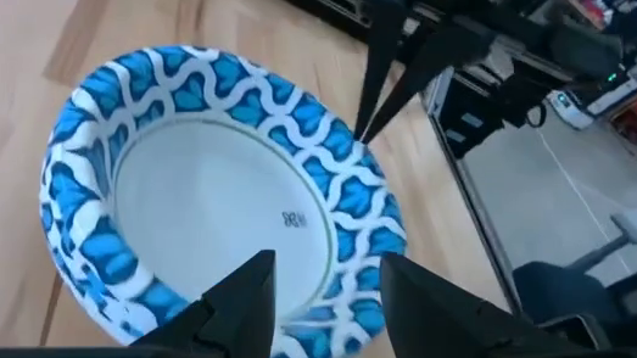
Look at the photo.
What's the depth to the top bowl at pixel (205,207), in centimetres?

21.0

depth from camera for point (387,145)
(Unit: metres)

0.427

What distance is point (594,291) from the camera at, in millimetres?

1279

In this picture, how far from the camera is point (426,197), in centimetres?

40.9

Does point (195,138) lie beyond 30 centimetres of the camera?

no

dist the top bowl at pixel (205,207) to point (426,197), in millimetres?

262

